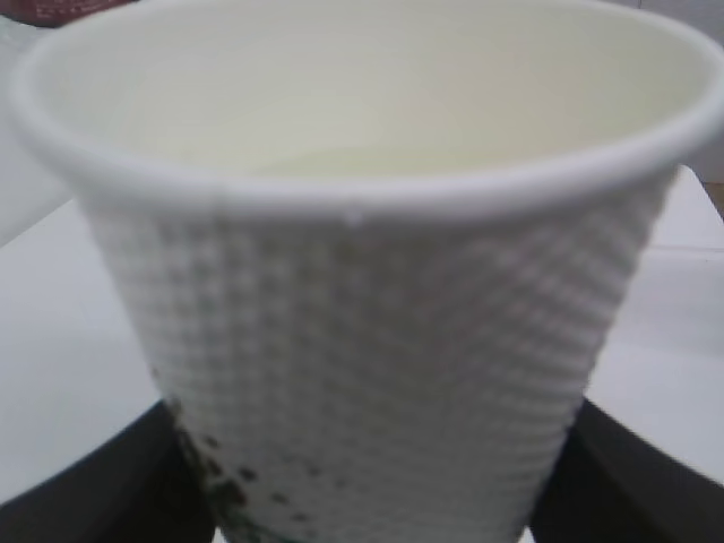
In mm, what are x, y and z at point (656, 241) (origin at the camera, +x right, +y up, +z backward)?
(218, 9, -416)

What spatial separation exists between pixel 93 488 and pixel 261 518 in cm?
2.3

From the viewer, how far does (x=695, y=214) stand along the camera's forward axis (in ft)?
1.466

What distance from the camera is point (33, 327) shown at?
37.5 cm

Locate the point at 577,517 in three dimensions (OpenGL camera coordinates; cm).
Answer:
(3.1, -3.8, -8.0)

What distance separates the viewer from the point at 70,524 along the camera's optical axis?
2.45 inches

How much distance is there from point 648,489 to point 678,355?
11.45 inches

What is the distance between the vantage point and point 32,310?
0.391m

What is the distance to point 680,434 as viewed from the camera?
273mm

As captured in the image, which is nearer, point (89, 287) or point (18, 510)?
point (18, 510)

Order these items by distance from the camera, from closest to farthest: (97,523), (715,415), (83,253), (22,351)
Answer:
(97,523), (715,415), (22,351), (83,253)

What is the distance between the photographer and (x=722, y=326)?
33.7 cm

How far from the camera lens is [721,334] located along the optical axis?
33.1 centimetres

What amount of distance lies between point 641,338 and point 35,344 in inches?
14.81

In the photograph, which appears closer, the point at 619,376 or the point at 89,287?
the point at 619,376

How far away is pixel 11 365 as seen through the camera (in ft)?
1.131

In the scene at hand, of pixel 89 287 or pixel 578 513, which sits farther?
pixel 89 287

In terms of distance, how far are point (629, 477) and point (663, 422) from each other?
24.7cm

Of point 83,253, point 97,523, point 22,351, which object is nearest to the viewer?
point 97,523

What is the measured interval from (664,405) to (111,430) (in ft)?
0.943

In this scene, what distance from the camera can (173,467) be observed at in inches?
3.11

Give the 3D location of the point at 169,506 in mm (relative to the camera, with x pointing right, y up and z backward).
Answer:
(-27, -35, -78)
